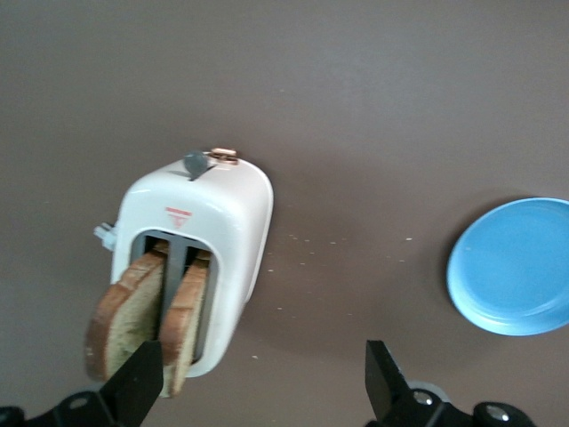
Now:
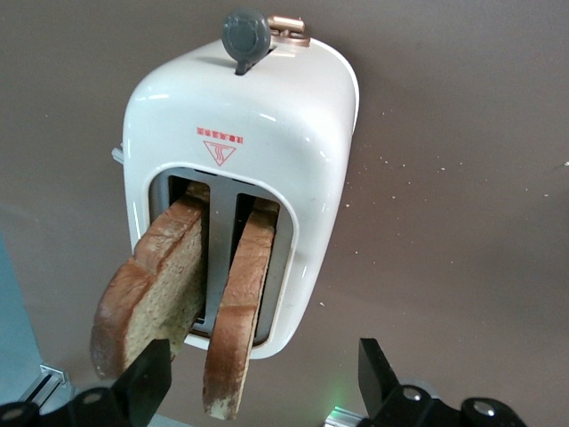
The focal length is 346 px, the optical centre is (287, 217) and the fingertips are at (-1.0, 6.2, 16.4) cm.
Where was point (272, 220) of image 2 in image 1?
[207, 264]
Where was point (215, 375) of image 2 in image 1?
[164, 346]
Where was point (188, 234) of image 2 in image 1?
[153, 271]
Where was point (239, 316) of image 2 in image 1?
[181, 311]
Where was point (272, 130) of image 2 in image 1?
[207, 209]
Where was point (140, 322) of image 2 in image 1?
[119, 319]
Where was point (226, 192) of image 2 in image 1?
[179, 245]
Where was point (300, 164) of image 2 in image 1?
[222, 227]
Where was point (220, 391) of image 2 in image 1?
[166, 359]
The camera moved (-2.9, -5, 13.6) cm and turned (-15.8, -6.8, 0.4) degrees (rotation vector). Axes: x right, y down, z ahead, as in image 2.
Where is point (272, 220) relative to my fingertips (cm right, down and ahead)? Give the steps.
Same point in image 1: (207, 264)
Lens distortion: small
With the camera's turn undone = (207, 264) rotated by (15.8, 6.8, -0.4) degrees = (249, 168)
Parallax in y = 168 - 220 = -52 px
Pixels from centre = 168 - 217 = -49 px
Depth = (focal length · move down - pixels from centre · move ahead) / parallax = (346 · (-5) - (-49) · 13.6) / (-52) = (-1730 - (-666.4)) / (-52) = -1063.6 / (-52) = 20.5 cm
Right of the camera = (x - centre x) · depth / focal length = (272 - 287) · 20.5 / 346 = -0.9 cm
Down from the camera = (y - centre y) · depth / focal length = (220 - 217) · 20.5 / 346 = 0.2 cm
Offset = (right, down, depth) - fingertips = (-0.9, 0.2, 20.5) - (-1.0, 6.2, 16.4) = (0.1, -6.0, 4.1) cm
Between the fingers? no
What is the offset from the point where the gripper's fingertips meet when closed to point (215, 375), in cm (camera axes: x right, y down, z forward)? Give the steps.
Same point in image 1: (164, 346)
Lens distortion: small
With the camera's turn undone = (164, 346) rotated by (15.8, 6.8, -0.4) degrees = (215, 243)
Parallax in y = 243 - 375 = -132 px
Pixels from centre = 243 - 217 = 26 px
Depth = (focal length · move down - pixels from centre · move ahead) / parallax = (346 · (-5) - 26 · 13.6) / (-132) = (-1730 - 353.6) / (-132) = -2083.6 / (-132) = 15.8 cm
Right of the camera = (x - centre x) · depth / focal length = (215 - 287) · 15.8 / 346 = -3.3 cm
Down from the camera = (y - centre y) · depth / focal length = (375 - 217) · 15.8 / 346 = 7.2 cm
Offset = (right, down, depth) - fingertips = (-3.3, 7.2, 15.8) - (-1.0, 6.2, 16.4) = (-2.3, 1.0, -0.6) cm
Between the fingers? maybe
